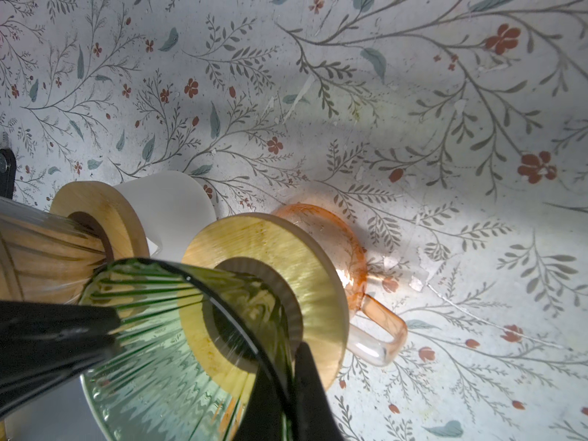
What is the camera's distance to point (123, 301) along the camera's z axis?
0.329 feet

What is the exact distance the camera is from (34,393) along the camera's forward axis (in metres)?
0.078

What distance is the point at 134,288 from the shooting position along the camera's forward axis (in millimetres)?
100

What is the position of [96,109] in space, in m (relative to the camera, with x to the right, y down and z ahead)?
(-0.238, -0.126, 0.292)

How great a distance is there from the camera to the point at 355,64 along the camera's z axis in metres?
0.182

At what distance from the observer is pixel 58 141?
331mm

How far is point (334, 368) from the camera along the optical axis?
0.116m

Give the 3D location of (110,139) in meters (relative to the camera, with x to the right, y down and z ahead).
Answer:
(-0.220, -0.092, 0.291)

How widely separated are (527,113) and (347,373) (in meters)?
0.223

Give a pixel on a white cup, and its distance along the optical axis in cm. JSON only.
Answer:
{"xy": [171, 214], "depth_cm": 19.6}

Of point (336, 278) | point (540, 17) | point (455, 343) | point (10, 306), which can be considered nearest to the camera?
point (10, 306)

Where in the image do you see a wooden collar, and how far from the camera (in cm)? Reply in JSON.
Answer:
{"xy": [285, 259], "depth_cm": 12.0}

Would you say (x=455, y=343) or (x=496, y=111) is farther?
(x=455, y=343)

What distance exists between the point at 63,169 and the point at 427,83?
0.445 m

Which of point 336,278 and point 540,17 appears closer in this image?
point 336,278

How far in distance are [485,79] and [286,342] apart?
18.7 cm

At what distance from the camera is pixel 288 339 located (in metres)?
0.098

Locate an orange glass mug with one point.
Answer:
(384,317)

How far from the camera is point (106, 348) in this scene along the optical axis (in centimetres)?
8.1
